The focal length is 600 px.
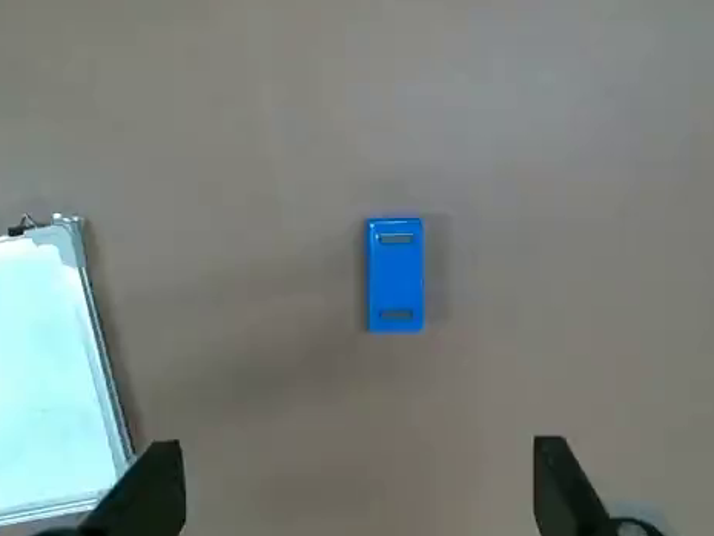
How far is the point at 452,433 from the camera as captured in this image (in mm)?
615

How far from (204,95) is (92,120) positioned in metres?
0.115

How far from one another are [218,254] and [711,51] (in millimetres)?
518

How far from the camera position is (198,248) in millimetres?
605

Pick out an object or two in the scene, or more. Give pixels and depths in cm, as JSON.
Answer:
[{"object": "eraser", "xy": [395, 272], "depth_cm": 55.8}]

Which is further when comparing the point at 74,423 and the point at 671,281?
the point at 74,423

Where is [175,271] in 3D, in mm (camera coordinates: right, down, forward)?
(-181, 2, 611)

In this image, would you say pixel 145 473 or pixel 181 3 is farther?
pixel 181 3

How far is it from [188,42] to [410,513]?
0.527m

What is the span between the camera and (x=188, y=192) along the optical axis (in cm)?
59.7

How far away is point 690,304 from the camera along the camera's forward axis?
57.3cm

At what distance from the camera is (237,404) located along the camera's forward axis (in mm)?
628

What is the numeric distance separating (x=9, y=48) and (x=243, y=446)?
1.505ft

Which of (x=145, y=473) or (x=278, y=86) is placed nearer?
(x=145, y=473)

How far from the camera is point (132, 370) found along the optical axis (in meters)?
0.632

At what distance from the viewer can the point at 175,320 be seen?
61.9 cm

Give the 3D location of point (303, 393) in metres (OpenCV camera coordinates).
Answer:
(-0.054, 0.128, 0.621)

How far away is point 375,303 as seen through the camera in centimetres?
56.4
